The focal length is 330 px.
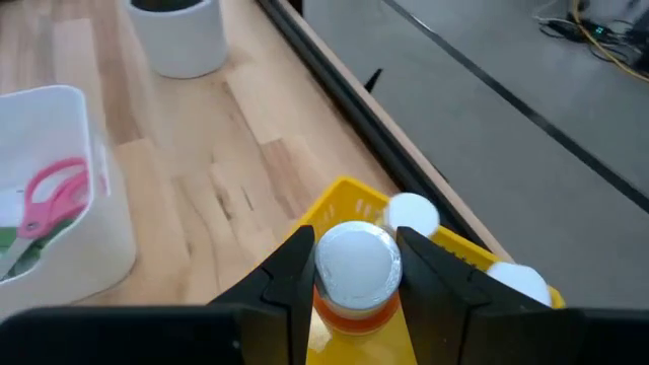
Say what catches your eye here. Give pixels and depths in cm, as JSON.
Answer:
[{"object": "white cap", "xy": [354, 266], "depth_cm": 9.4}]

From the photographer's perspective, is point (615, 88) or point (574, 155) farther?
point (615, 88)

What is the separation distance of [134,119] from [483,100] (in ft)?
5.765

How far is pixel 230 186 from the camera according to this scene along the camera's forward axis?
0.295 metres

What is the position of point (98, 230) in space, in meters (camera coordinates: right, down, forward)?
(-0.136, 0.028, 0.197)

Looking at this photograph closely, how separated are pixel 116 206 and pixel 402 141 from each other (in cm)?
24.8

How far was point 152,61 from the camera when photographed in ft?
1.219

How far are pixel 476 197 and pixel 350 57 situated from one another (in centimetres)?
108.1

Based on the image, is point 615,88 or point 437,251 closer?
point 437,251

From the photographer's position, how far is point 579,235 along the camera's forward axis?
125.1cm

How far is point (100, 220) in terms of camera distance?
0.649ft

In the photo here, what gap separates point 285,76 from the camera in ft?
1.291

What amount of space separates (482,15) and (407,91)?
1098 mm

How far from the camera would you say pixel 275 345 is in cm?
5.2

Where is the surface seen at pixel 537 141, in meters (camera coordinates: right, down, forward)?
(1.011, -0.206, 1.551)

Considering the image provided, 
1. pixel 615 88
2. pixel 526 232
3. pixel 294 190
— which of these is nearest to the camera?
pixel 294 190

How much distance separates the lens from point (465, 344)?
2.37 inches

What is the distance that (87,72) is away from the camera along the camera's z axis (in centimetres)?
38.5
